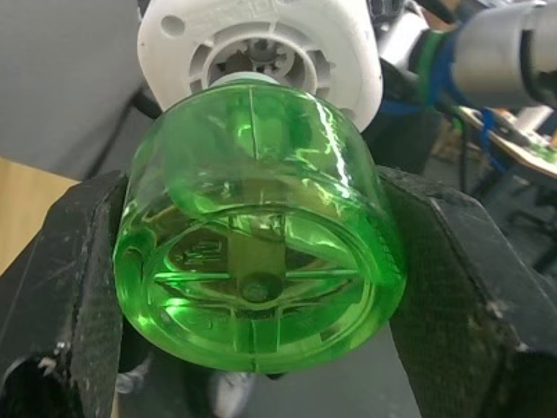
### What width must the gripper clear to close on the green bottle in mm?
42mm

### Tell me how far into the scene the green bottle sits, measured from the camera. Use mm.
80mm

